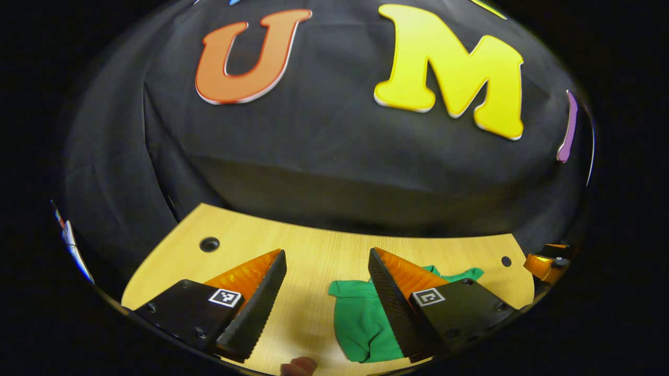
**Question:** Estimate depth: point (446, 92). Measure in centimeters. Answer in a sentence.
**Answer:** Seen from the camera, point (446, 92) lies at a depth of 24 centimeters.

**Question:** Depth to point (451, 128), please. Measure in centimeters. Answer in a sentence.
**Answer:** The distance between the lens and point (451, 128) is 27 centimeters.

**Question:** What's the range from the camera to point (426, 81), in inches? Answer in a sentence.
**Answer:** The camera is separated from point (426, 81) by 10 inches.

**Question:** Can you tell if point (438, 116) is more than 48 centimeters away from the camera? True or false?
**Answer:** False.

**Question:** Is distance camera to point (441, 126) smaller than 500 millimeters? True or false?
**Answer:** True.

